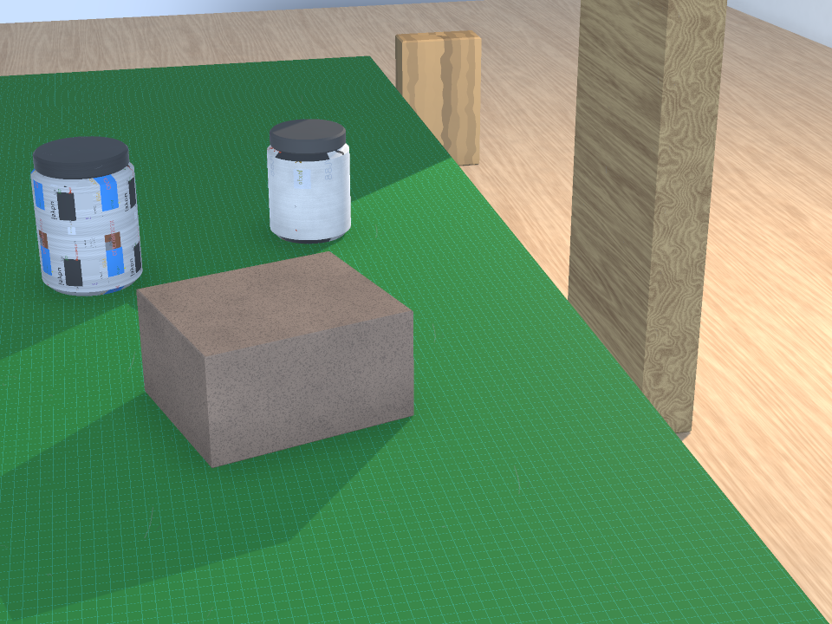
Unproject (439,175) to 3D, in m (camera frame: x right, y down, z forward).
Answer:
(0.026, -0.150, 1.615)

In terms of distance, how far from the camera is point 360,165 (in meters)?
1.647

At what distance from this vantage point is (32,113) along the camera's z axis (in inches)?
72.62

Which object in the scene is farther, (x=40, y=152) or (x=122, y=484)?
(x=40, y=152)

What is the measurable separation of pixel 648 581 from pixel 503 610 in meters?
0.095

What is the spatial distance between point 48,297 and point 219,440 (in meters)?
0.357

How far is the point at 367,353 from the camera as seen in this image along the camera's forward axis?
105.4 centimetres

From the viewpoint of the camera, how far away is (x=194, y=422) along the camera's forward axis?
40.84 inches

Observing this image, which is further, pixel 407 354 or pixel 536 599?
pixel 407 354

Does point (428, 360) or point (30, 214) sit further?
point (30, 214)

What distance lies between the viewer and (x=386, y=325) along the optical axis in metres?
1.054

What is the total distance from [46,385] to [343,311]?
0.256 metres

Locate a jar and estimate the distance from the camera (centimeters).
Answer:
(308, 181), 139.2 centimeters

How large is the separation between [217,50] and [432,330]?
3955 mm

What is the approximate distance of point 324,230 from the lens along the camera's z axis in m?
1.415

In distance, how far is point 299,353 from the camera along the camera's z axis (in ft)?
3.365

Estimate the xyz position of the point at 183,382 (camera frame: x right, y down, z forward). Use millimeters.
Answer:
(-165, 50, 1042)

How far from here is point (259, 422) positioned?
3.378 feet
